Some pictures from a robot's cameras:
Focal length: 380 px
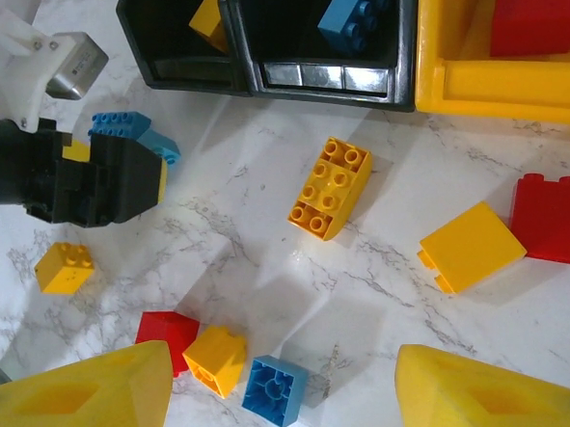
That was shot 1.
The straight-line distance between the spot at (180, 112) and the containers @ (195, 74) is 6.1 centimeters.
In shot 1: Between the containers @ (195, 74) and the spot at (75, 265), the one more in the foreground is the containers @ (195, 74).
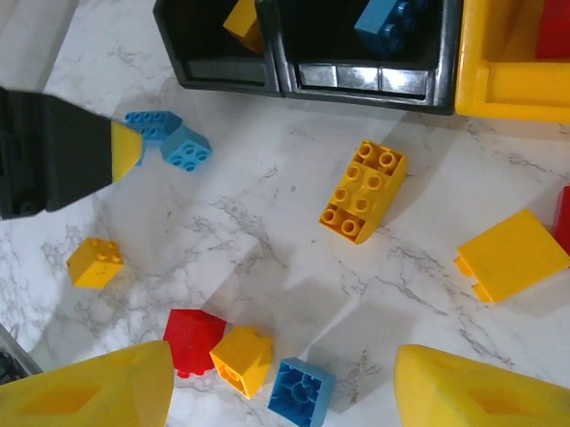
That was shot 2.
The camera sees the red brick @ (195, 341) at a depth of 27.2 centimeters.
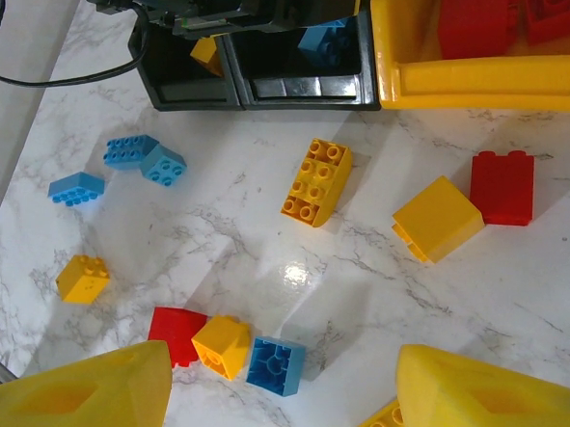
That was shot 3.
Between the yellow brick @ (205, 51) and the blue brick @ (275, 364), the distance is 28.9 centimeters.
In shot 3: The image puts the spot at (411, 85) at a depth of 23.9 centimeters.
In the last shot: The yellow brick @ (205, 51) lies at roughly 36.4 centimeters from the camera.
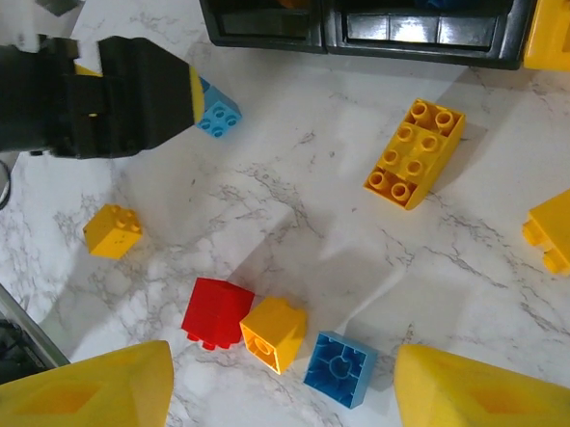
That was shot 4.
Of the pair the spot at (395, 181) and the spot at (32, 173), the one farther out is the spot at (32, 173).
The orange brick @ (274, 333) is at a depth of 23.3 centimeters.
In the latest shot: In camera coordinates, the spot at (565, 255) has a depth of 16.6 centimeters.
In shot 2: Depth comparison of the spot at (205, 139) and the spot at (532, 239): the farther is the spot at (205, 139).
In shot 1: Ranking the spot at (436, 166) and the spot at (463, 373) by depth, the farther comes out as the spot at (436, 166).
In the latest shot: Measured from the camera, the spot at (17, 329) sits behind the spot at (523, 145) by 21.3 centimeters.
